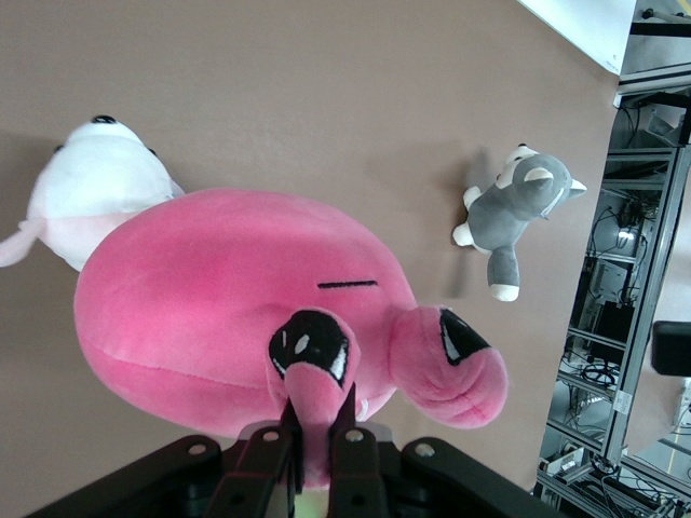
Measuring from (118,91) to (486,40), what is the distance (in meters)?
0.613

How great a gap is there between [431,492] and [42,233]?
318 mm

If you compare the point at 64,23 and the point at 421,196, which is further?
the point at 421,196

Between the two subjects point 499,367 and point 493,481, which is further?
point 499,367

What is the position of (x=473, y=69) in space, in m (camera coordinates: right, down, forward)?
(0.219, -0.341, 0.731)

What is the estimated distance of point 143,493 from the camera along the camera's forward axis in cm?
9.5

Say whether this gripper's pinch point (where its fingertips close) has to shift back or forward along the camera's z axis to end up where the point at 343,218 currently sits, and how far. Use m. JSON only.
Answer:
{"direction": "forward", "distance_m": 0.041}

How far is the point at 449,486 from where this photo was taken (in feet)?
0.318

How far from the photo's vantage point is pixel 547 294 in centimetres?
103.3

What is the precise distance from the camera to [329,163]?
0.593m

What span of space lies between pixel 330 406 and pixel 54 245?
0.908 ft

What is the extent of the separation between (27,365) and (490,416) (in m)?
0.466

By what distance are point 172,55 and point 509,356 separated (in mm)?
891

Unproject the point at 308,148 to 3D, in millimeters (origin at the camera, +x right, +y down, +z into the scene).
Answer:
(-55, -157, 569)

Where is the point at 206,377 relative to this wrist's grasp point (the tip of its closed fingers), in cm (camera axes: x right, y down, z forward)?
(-4.6, -1.7, 0.2)

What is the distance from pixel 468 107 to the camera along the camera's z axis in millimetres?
740

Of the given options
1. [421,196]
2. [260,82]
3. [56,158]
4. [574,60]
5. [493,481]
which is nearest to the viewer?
[493,481]

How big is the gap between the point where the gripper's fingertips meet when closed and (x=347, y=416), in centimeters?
3.5

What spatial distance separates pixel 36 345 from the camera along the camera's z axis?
0.425 metres

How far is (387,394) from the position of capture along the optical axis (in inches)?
7.49

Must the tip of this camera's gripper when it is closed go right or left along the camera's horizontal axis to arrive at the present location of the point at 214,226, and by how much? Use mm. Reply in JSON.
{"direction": "left", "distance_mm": 49}

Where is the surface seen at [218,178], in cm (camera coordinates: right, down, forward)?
(-15.8, -10.3, 50.6)

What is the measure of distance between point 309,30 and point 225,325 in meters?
0.494

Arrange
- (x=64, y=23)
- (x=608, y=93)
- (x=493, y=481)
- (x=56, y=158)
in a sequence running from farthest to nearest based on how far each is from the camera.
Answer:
(x=608, y=93) → (x=64, y=23) → (x=56, y=158) → (x=493, y=481)

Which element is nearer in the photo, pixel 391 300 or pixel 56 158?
pixel 391 300

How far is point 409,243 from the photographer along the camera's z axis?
0.715 meters

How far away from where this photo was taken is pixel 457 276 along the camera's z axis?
0.807 metres
